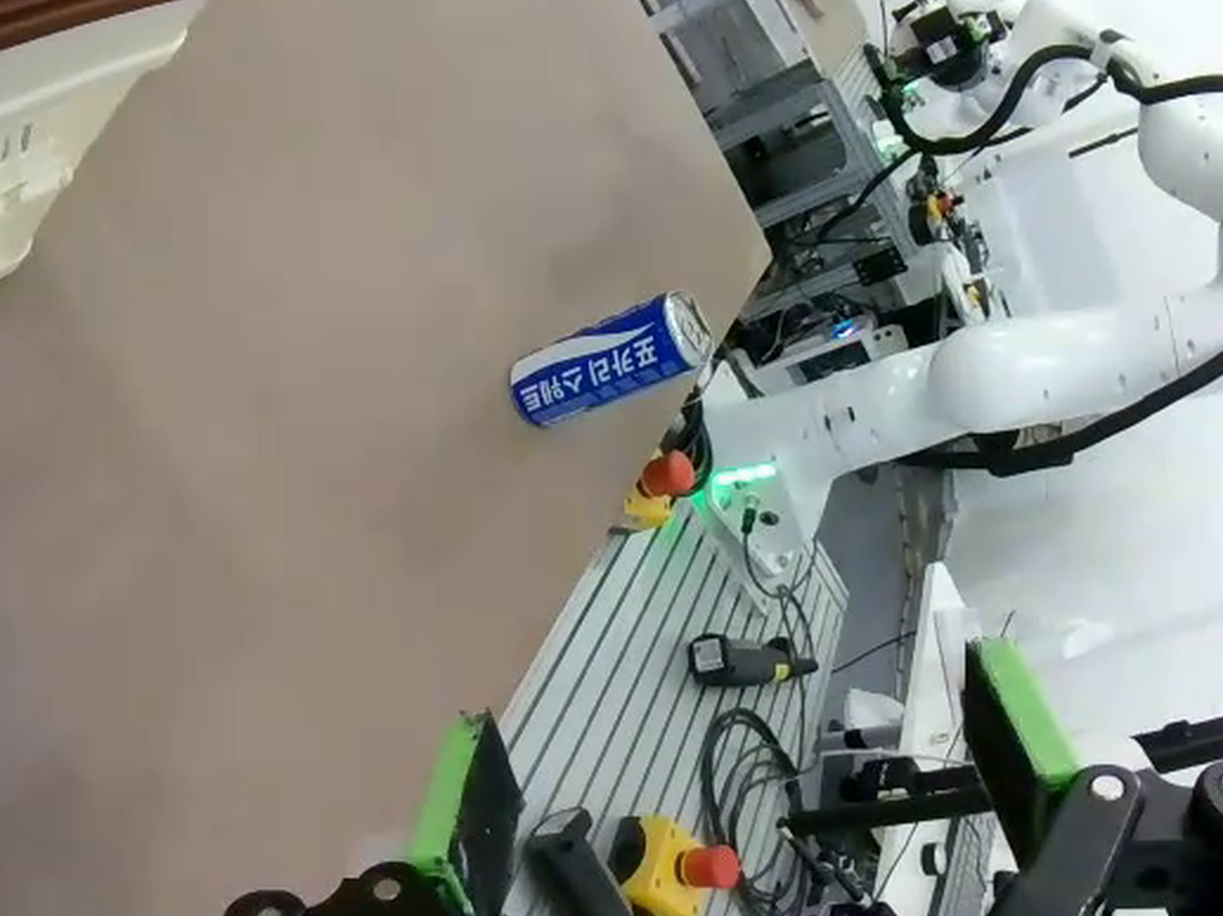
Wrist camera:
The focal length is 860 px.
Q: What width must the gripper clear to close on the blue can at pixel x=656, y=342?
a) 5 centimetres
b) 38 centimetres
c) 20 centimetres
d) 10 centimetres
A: a
